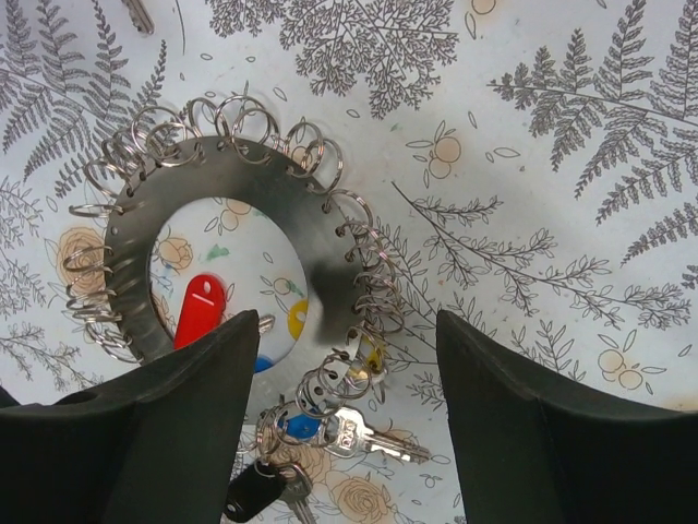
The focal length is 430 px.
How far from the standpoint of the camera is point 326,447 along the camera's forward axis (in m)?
0.210

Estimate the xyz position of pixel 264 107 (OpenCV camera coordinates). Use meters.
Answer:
(-0.036, -0.068, 0.182)

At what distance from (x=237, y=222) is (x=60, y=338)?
0.448 ft

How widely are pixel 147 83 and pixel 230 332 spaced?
0.462ft

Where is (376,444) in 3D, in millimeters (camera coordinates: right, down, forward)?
(13, 84, 202)

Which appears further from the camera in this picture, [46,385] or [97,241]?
[46,385]

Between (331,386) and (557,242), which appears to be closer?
(557,242)

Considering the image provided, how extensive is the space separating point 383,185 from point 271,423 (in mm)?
127

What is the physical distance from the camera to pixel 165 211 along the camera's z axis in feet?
0.669

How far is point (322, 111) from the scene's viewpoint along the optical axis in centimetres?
17.7

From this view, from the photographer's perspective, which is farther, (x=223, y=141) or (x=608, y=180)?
(x=223, y=141)

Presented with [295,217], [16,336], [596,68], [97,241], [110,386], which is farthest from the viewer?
[16,336]

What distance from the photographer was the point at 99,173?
212 mm

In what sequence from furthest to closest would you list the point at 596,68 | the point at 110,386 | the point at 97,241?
1. the point at 97,241
2. the point at 596,68
3. the point at 110,386

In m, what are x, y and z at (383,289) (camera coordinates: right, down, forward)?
(0.015, 0.010, 0.185)

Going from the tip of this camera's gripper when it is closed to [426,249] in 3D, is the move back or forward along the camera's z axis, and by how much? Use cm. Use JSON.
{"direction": "forward", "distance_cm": 2.8}

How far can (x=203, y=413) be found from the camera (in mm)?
95

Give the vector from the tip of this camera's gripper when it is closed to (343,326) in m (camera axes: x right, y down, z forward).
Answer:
(-0.001, 0.007, 0.040)

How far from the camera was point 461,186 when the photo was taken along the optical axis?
0.553ft

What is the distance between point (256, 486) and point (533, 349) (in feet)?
0.511

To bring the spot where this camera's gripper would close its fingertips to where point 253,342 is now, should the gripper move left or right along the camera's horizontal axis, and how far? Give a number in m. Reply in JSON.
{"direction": "left", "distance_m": 0.031}

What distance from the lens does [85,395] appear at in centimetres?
7.6

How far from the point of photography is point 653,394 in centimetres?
16.6

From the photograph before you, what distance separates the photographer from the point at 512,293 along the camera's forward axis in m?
0.172

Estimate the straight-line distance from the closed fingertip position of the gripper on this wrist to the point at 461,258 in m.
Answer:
0.058

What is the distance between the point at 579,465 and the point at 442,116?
0.138m
